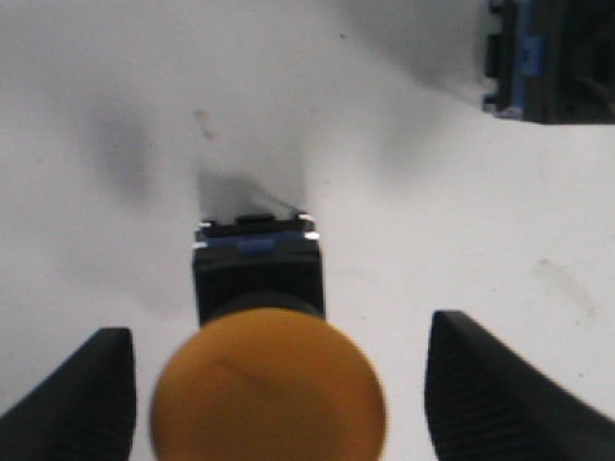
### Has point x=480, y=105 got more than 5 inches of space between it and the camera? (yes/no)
yes

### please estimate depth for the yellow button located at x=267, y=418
4.0 inches

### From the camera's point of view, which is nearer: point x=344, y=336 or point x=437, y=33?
point x=344, y=336

